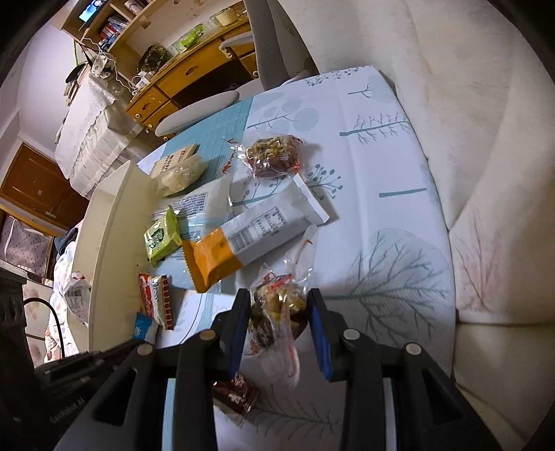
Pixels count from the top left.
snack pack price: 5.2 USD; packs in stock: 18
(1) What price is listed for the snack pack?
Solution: The listed price for the snack pack is 5.2 USD.
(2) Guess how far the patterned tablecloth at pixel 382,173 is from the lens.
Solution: 16.7cm
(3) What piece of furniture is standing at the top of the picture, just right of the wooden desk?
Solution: A grey chair
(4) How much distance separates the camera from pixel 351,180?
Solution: 17.9cm
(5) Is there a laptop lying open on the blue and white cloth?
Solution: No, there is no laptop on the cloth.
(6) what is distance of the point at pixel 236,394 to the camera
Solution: 14.7cm
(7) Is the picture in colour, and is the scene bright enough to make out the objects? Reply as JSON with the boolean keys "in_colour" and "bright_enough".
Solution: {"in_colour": true, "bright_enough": true}
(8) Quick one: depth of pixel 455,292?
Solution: 11.2cm
